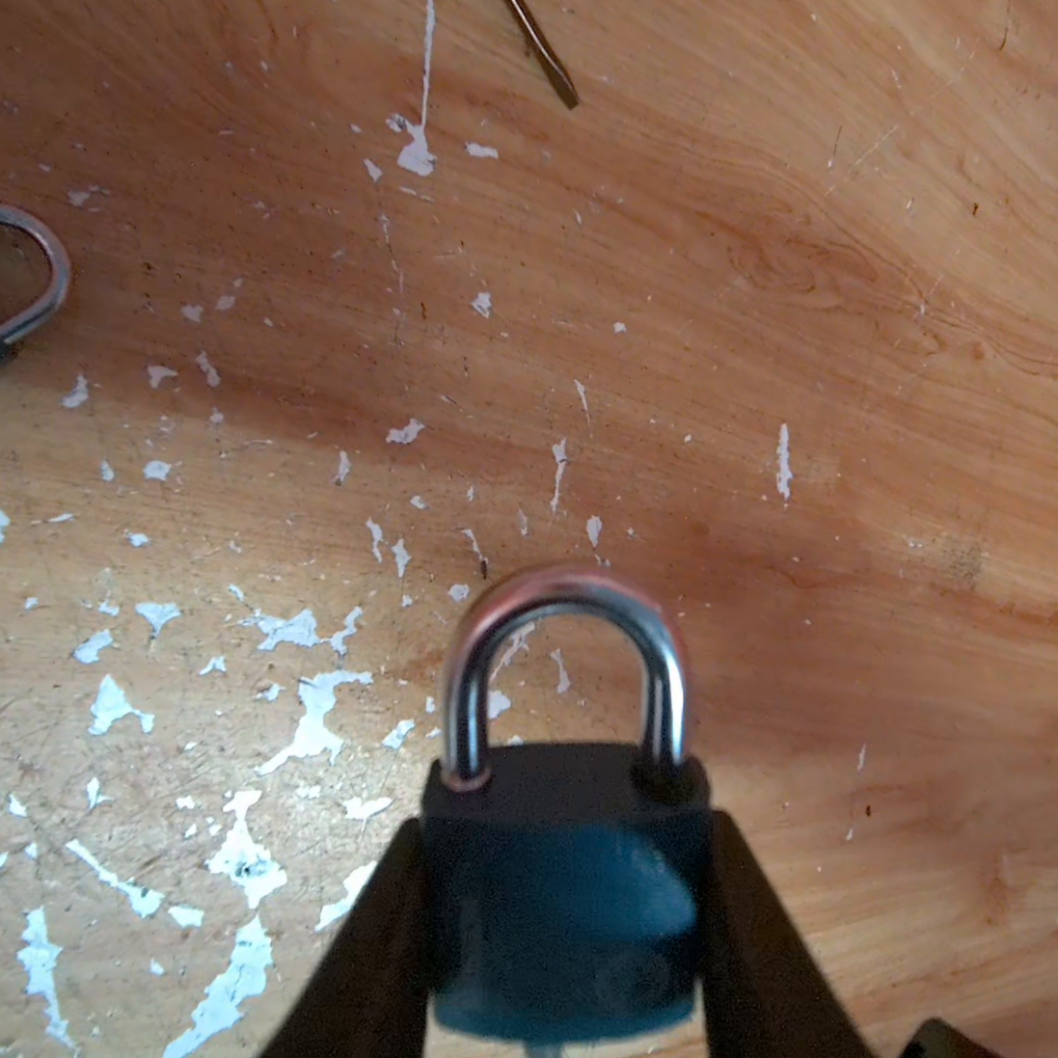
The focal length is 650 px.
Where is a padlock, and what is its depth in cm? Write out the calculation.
Location: (565, 831)
Edge pixels: (423, 813), (708, 795)
Size in the image = √((708 − 423)² + (813 − 795)²) = 286 px
Actual size ≈ 3.6 cm
Depth = focal length × actual size / size in the image = 650 × 3.6 / 286 = 8.2 cm
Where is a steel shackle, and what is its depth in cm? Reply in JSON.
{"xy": [546, 590], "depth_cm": 7.9}
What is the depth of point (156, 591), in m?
0.170
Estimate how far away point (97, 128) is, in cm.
15.8
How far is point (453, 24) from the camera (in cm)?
19.4
